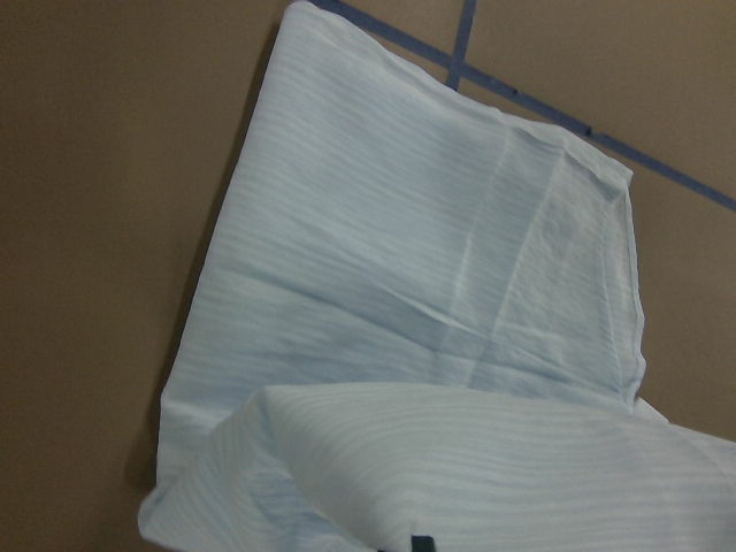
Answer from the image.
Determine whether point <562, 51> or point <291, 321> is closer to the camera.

point <291, 321>

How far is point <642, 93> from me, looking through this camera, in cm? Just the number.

43.9

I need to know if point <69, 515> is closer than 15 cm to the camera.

nope

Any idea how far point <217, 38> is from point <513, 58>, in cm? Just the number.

21.0

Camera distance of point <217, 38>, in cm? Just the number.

30.6

